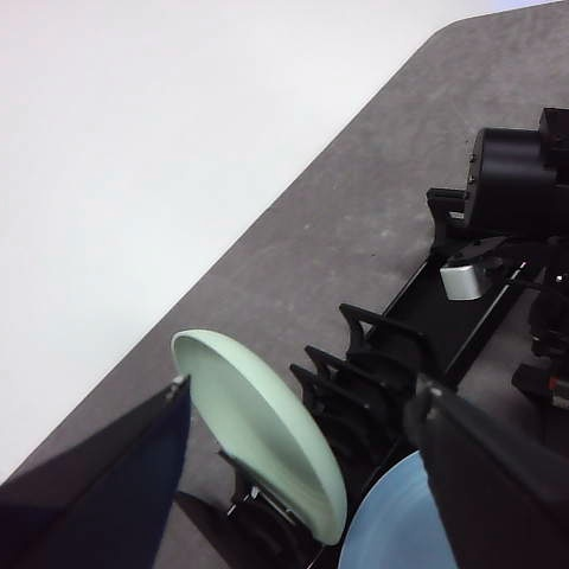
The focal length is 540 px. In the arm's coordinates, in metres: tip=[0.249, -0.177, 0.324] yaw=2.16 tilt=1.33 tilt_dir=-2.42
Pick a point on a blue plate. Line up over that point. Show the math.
Blue plate: at (395, 532)
Going straight down, the gripper lands: below the image
Gap right in the image ~ -0.089 m
Gap up in the image ~ 0.141 m
Image right, in the arm's axes = (cos(yaw), sin(yaw)) = (cos(2.16), sin(2.16)) = (-0.556, 0.831)
Image up, in the arm's axes = (-sin(yaw), cos(yaw)) = (-0.831, -0.556)
Move = gap right * image right + gap up * image up = -0.089 * (-0.556, 0.831) + 0.141 * (-0.831, -0.556) = (-0.068, -0.152) m
New position = tip + move = (0.249, -0.177) + (-0.068, -0.152) = (0.181, -0.329) m
Length of the move = sqrt((-0.068)**2 + (-0.152)**2) = 0.167 m
Lined up to begin with (within 0.02 m)? 0.167 >= 0.02, so no
